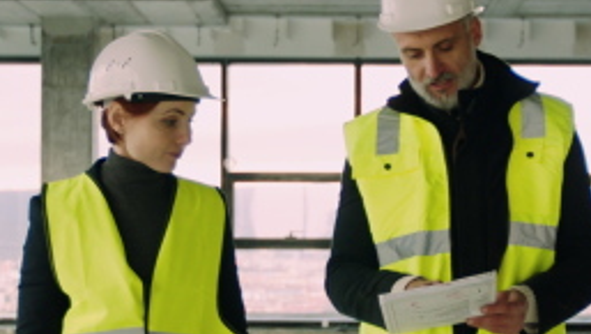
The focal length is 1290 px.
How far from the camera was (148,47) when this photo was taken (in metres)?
2.37

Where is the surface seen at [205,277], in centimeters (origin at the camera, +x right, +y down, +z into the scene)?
(-16, 20, 230)

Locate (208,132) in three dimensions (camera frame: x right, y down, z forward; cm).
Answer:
(-88, -35, 1302)

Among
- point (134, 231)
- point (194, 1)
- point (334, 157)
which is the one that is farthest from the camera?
point (334, 157)

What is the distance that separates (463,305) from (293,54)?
35.9 feet

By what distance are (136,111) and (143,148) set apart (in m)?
0.07

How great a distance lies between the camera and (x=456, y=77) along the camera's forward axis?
2.31 m

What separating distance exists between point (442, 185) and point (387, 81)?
10870 millimetres

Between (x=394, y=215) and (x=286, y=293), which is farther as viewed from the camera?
(x=286, y=293)

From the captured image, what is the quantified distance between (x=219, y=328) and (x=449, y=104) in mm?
582

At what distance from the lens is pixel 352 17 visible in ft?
41.0

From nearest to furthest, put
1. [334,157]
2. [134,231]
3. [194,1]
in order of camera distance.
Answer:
[134,231] < [194,1] < [334,157]

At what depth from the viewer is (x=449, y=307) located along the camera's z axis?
2.11 m

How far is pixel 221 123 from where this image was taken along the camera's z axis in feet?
42.6

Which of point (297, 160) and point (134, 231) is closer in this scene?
point (134, 231)

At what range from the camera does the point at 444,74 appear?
90.8 inches

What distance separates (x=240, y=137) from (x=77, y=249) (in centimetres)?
1079

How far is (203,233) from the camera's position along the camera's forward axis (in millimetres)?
2313

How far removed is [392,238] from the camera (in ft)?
7.61

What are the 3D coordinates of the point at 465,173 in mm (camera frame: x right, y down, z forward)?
(304, 12, 2293)

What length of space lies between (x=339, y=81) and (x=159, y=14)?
2.08m

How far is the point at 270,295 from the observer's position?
1290 cm

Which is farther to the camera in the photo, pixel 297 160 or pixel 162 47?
pixel 297 160
